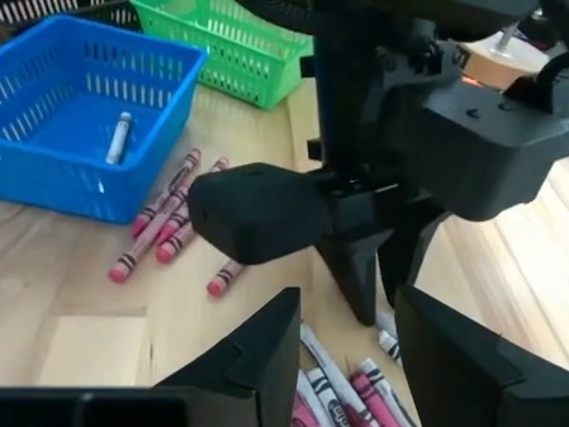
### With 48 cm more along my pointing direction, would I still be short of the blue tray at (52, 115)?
No.

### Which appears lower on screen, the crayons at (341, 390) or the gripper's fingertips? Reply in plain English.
The crayons at (341, 390) is lower in the photo.

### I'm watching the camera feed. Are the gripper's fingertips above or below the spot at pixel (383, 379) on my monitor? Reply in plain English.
In the image, the gripper's fingertips are above the spot at pixel (383, 379).

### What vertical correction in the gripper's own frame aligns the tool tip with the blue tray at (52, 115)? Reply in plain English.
The up/down move of the end effector in its own frame that lines it up with the blue tray at (52, 115) is 2.9 cm up.

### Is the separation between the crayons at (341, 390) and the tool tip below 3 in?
No.

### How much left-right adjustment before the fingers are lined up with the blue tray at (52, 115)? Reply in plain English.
The off-center distance of the blue tray at (52, 115) from the gripper centerline is 20.3 cm to the left.

